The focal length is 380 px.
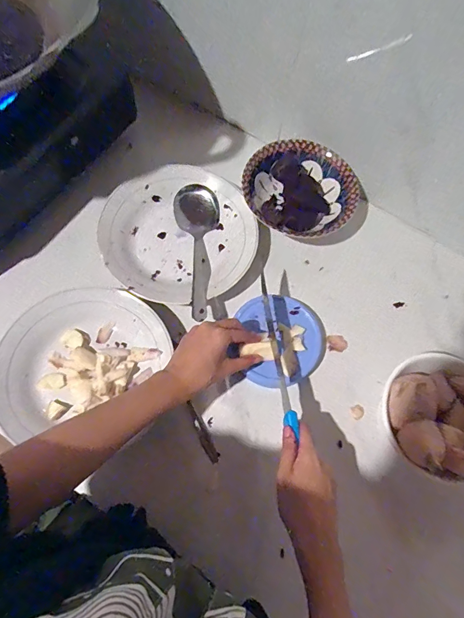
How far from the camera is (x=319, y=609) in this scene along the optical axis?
329 mm

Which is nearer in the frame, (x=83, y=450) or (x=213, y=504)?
(x=83, y=450)

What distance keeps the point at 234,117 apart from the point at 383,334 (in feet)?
1.423

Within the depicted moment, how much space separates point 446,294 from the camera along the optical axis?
22.61 inches

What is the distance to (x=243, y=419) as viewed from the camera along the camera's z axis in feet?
1.622

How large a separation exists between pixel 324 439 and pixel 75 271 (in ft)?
1.444

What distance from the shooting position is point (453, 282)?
583 mm

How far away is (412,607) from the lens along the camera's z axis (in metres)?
0.438

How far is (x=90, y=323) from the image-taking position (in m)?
0.507

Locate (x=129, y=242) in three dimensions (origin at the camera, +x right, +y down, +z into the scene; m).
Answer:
(-0.149, -0.096, 0.555)

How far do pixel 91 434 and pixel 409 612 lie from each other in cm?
42.4

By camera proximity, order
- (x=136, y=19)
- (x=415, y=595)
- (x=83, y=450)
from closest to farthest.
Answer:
(x=83, y=450) → (x=415, y=595) → (x=136, y=19)

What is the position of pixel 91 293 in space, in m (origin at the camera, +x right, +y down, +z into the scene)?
(-0.186, -0.020, 0.505)

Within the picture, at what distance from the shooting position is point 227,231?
1.894ft

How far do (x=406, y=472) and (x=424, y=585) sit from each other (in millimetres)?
126

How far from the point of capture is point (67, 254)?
58.0 centimetres

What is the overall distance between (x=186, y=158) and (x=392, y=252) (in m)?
0.404

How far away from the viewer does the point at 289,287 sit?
56.5 centimetres

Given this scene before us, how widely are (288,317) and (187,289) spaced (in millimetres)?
142

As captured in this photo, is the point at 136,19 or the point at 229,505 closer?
the point at 229,505

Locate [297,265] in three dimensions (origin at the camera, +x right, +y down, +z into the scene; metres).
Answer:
(0.099, -0.065, 0.580)

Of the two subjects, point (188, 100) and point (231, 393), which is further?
point (188, 100)

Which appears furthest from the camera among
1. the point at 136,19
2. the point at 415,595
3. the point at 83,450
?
the point at 136,19
